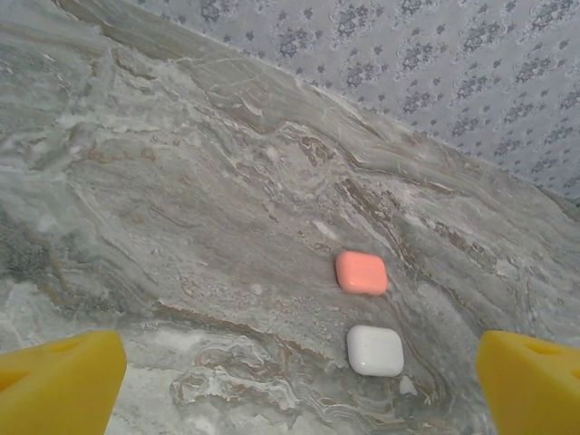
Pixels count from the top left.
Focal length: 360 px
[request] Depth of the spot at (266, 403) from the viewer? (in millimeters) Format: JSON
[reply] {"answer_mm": 280}
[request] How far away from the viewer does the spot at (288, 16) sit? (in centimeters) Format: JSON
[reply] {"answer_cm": 47.6}
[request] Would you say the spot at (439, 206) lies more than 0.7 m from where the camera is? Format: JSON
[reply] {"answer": false}
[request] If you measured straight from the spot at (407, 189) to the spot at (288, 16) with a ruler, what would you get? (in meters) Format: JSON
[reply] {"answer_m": 0.290}
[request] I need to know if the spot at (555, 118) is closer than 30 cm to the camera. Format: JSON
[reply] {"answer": false}
